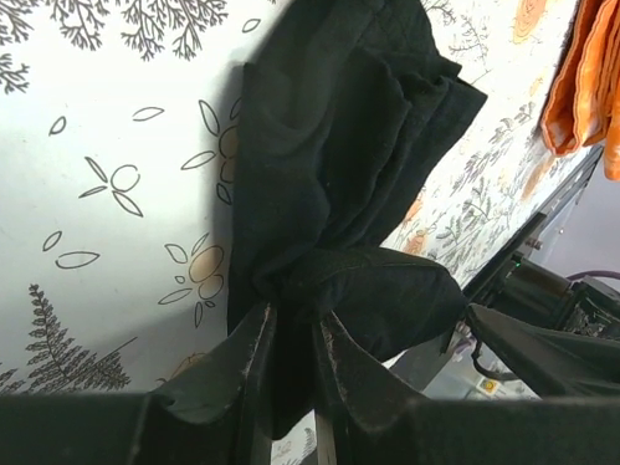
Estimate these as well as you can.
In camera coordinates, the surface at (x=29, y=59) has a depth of 0.08 metres.
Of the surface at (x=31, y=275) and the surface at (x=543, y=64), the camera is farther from the surface at (x=543, y=64).
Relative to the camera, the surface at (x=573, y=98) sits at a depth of 0.35 metres.
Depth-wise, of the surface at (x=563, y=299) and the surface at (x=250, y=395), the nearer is the surface at (x=250, y=395).
